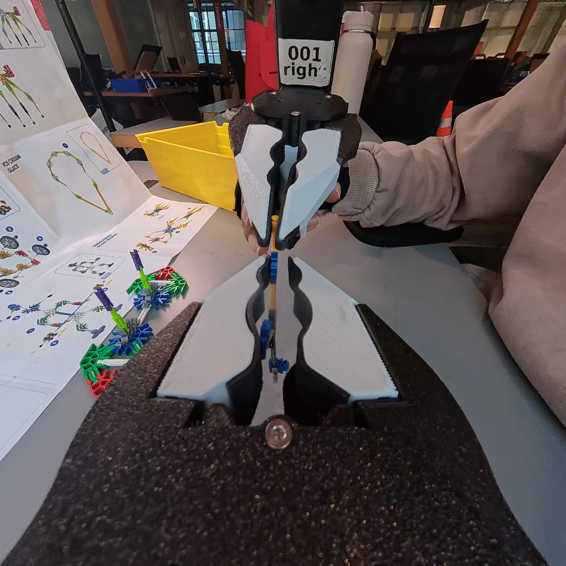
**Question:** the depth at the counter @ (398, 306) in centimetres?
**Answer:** 27.2cm.

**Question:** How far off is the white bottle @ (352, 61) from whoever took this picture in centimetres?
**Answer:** 59.0cm.

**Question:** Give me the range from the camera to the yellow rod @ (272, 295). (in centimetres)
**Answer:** 13.8cm.

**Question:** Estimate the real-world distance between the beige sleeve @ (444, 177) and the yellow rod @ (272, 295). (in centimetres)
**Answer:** 33.6cm.

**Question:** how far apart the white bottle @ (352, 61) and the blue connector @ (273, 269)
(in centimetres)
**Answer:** 73.5cm.

